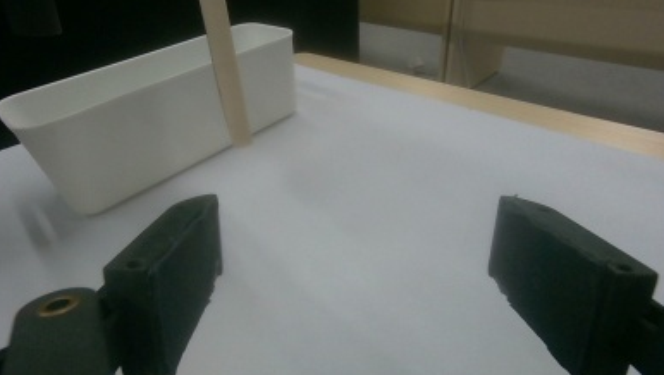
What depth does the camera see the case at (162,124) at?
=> 33.6 cm from the camera.
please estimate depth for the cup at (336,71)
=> I'd need a view that shows the cup, and this one doesn't.
